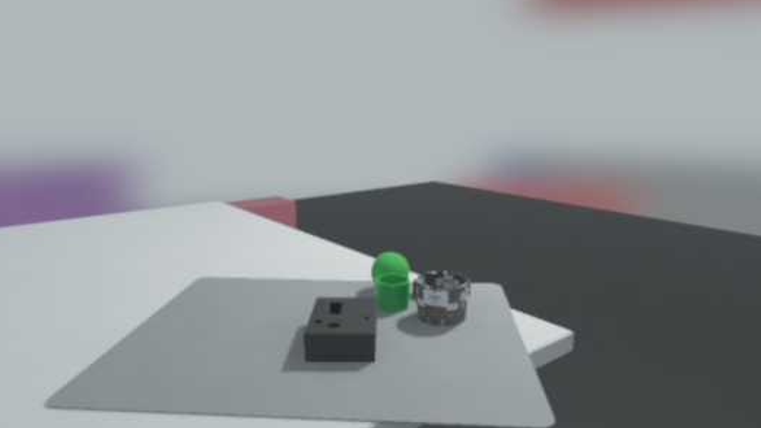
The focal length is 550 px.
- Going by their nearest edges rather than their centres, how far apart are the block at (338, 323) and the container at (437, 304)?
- 0.06 m
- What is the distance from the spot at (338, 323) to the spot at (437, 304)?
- 0.14 m
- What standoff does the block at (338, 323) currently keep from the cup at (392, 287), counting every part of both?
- 0.03 m
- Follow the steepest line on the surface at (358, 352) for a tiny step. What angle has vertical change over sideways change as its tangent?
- 90°
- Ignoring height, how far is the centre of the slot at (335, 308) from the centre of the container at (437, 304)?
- 0.15 m
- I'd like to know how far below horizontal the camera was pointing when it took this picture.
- 12°
